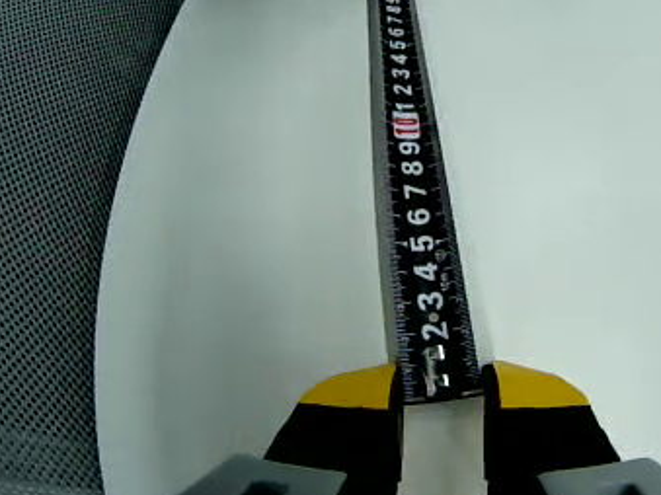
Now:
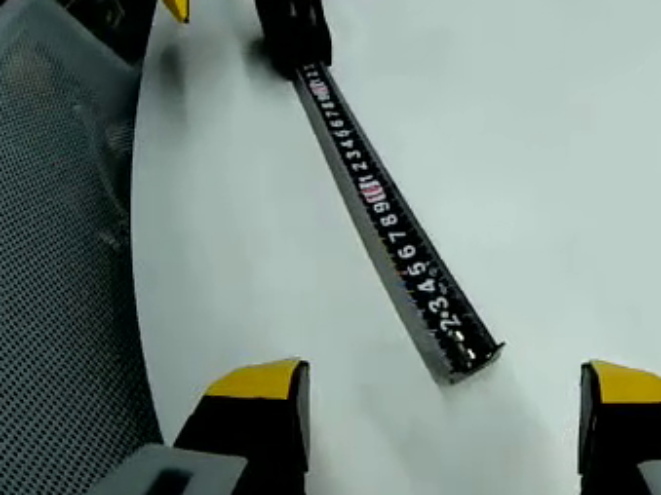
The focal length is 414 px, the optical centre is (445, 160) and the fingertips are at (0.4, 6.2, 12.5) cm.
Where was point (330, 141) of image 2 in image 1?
[380, 51]
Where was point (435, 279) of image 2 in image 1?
[440, 266]
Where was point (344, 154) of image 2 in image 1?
[389, 71]
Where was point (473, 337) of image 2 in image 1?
[456, 360]
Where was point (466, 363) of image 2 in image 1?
[432, 391]
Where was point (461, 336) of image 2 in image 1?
[442, 353]
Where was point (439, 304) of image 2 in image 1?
[431, 302]
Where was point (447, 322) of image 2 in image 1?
[432, 329]
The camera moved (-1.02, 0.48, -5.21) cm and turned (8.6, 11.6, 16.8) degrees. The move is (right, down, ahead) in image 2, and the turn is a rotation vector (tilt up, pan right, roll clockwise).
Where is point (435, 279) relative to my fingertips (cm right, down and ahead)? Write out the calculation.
Match in image 1: (440, 266)
Lens distortion: small
With the camera's turn undone = (440, 266) rotated by (-8.6, -11.6, -16.8) degrees = (396, 346)
Disparity in y = 346 - 279 = 67 px
Pixels from centre = 346 - 160 = 186 px
Depth = (focal length · move down - pixels from centre · move ahead) / disparity = (414 · 0.48 - 186 · (-5.21)) / 67 = (198.72 - (-969.06)) / 67 = 1167.78 / 67 = 17.4 cm
Right of the camera ≈ -0.4 cm
Down from the camera ≈ 5.2 cm
From the fingertips = (right, down, depth) - fingertips = (-0.4, 5.2, 17.4) - (0.4, 6.2, 12.5) = (-0.8, -1.0, 4.9) cm
Between the fingers? no
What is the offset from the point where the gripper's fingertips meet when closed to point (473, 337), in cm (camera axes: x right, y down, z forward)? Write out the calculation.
Match in image 1: (456, 360)
Lens distortion: noticeable, but triangulation still works here
With the camera's turn undone = (456, 360) rotated by (-8.6, -11.6, -16.8) degrees = (443, 442)
Disparity in y = 442 - 337 = 105 px
Pixels from centre = 442 - 160 = 282 px
Depth = (focal length · move down - pixels from centre · move ahead) / disparity = (414 · 0.48 - 282 · (-5.21)) / 105 = (198.72 - (-1469.22)) / 105 = 1667.94 / 105 = 15.9 cm
Right of the camera ≈ 1.2 cm
Down from the camera ≈ 7.3 cm
From the fingertips = (right, down, depth) - fingertips = (1.2, 7.3, 15.9) - (0.4, 6.2, 12.5) = (0.8, 1.1, 3.4) cm
Between the fingers? no
